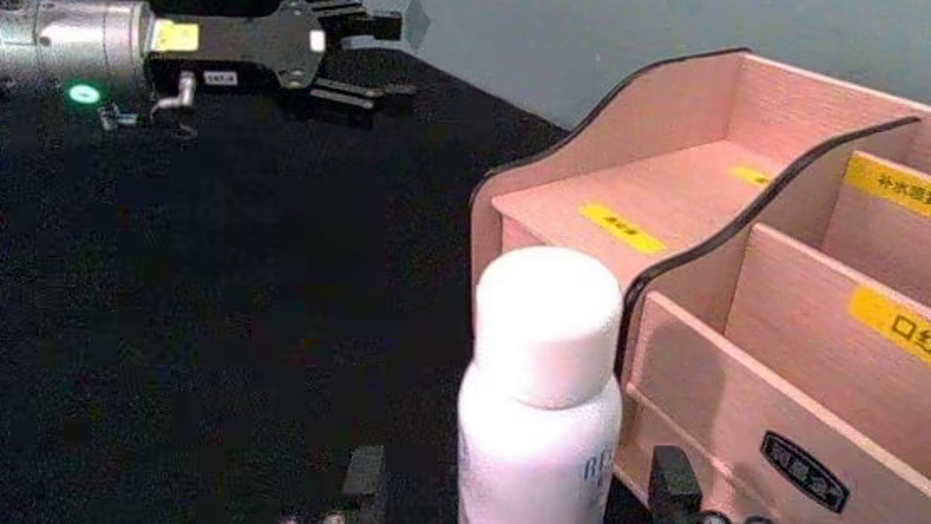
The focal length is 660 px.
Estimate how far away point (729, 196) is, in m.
0.343
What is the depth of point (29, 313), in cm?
37.3
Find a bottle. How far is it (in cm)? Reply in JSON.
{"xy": [538, 395], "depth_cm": 15.8}
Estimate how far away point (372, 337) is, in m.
0.368
